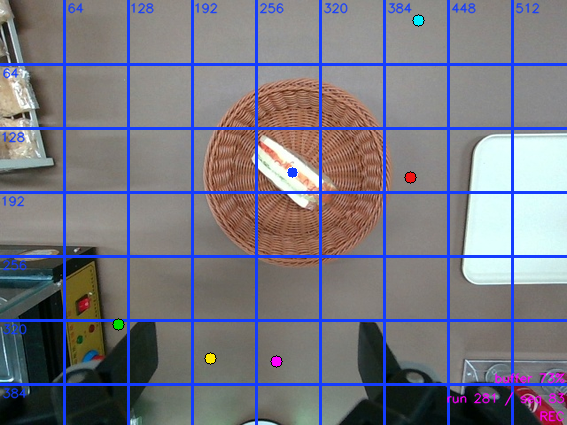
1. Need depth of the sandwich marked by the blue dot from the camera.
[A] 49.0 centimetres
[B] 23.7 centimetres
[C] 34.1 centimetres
[A]
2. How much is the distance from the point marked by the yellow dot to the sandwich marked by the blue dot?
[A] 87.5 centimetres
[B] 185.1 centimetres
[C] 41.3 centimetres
[C]
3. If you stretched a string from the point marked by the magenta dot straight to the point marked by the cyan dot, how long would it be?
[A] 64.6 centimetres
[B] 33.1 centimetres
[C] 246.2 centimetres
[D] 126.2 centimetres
[A]
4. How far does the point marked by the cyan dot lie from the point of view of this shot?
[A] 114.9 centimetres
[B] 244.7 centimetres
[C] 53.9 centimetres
[C]
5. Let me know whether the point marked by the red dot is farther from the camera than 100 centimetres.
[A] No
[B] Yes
[A]
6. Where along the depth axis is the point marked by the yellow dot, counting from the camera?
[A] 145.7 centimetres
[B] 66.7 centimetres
[B]
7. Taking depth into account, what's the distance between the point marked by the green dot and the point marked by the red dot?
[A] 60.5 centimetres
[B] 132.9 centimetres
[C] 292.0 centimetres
[A]
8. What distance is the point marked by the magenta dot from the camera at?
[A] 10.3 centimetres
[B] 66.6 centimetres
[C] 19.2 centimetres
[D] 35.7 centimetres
[B]
